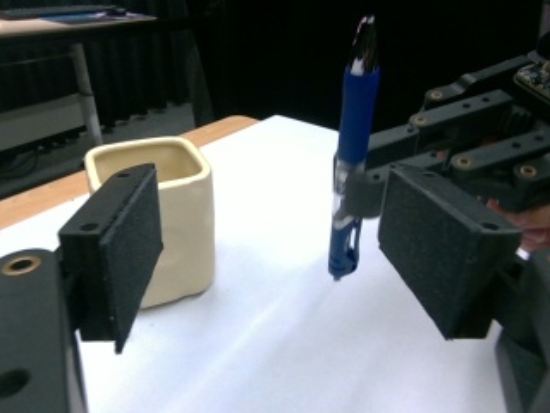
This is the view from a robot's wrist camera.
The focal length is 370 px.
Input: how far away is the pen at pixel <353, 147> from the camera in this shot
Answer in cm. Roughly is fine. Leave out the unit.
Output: 15
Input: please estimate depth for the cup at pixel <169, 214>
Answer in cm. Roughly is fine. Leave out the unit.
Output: 24
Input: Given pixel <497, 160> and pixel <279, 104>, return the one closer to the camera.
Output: pixel <497, 160>
